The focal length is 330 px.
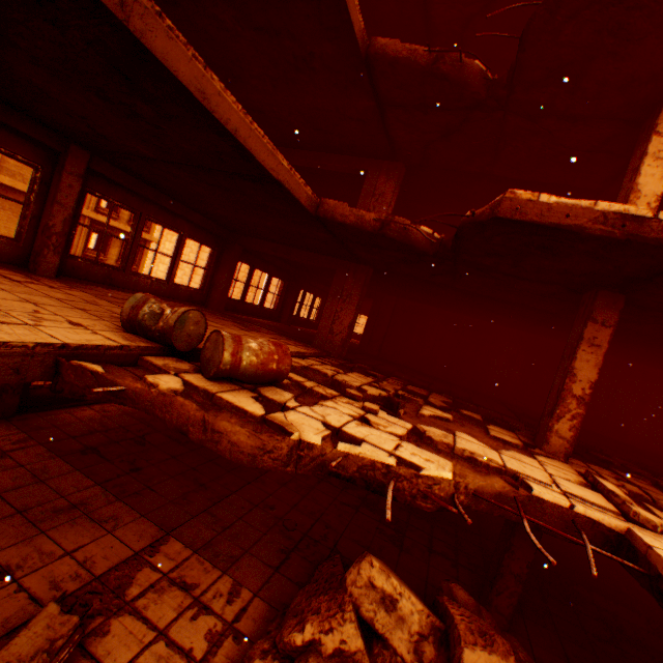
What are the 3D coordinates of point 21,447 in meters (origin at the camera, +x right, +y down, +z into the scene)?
(-5.64, 2.10, 6.02)

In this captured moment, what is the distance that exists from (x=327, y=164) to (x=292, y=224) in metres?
3.92

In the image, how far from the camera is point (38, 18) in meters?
2.89

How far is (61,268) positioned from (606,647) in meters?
12.5

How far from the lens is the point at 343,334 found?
948 centimetres

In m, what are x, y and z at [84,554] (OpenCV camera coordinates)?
(-3.24, 2.93, 4.35)

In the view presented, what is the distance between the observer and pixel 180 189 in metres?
7.36

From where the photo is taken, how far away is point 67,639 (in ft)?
10.2

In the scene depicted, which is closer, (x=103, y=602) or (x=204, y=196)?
(x=103, y=602)

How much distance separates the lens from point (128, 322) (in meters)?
3.98

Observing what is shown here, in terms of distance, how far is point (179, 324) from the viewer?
385cm

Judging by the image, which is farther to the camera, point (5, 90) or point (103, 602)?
point (5, 90)

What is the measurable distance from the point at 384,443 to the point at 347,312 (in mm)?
6446

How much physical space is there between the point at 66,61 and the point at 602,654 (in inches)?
439

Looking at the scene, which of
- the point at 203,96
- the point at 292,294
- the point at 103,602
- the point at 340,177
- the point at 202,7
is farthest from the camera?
the point at 292,294

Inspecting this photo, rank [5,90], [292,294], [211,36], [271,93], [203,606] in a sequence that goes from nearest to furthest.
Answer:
[203,606] → [5,90] → [211,36] → [271,93] → [292,294]

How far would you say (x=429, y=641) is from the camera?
3.38 m

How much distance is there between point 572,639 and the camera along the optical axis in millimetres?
5629

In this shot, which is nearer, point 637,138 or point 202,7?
point 637,138

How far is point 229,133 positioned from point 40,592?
5681mm

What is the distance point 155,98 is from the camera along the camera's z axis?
366cm

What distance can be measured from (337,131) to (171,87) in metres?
6.29

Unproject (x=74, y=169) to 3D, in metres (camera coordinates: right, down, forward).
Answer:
(-5.06, -3.19, 6.52)
